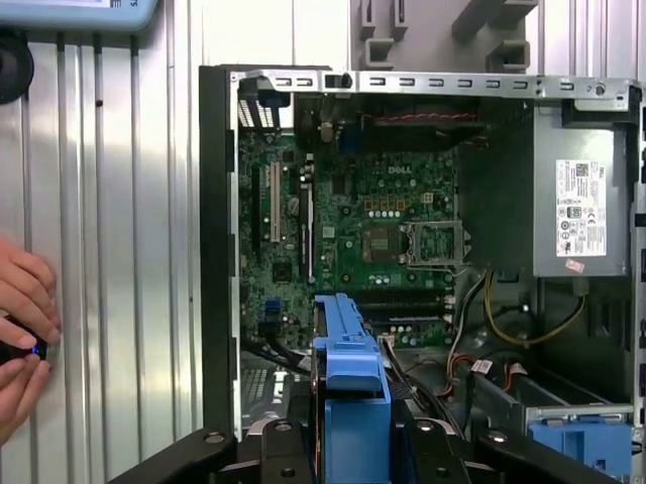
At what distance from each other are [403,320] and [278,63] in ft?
1.07

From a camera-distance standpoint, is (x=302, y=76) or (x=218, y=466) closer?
(x=218, y=466)

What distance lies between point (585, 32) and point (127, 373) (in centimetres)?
68.0

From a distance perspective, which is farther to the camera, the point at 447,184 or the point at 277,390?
the point at 447,184

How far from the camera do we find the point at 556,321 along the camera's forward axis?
43.9 centimetres

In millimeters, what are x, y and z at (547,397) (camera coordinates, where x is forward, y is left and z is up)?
(347, -199, -132)

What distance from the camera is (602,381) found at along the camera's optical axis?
1.162 feet

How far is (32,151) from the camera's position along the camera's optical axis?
0.45 metres

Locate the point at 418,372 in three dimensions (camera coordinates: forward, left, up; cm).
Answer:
(46.5, -11.4, -14.7)

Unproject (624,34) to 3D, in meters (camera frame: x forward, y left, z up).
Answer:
(0.487, -0.372, 0.260)

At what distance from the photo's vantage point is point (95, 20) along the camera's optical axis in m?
0.41

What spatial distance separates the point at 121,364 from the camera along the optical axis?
45.5 centimetres

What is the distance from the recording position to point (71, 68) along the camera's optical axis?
446 millimetres

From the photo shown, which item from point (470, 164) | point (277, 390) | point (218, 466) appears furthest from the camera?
point (470, 164)

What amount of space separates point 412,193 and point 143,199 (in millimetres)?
305

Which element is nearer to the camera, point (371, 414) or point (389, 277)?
point (371, 414)

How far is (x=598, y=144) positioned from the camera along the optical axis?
320 millimetres

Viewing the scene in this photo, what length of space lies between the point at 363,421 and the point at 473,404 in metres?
0.32

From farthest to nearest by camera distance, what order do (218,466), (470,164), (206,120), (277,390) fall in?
(470,164), (277,390), (206,120), (218,466)

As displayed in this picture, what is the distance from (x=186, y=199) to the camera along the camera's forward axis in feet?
1.50

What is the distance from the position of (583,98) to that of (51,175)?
52.6 centimetres

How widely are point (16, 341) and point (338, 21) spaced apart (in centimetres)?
48.3

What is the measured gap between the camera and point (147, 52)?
1.482 ft
